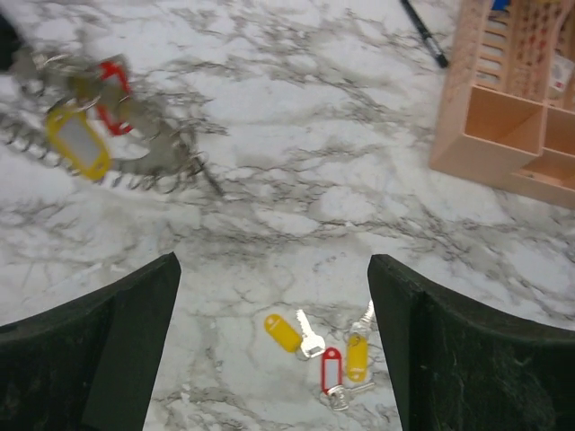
gripper tip distance to the yellow tag at pixel (356, 367): 284 mm
end effector lateral offset to the red-tagged key at pixel (332, 356): right: 55 mm
range to the yellow-tagged key at pixel (278, 328) from gripper tips: 262 mm
forward gap from the fingertips along the gripper's axis to the red-tagged key at pixel (332, 356): 45 mm
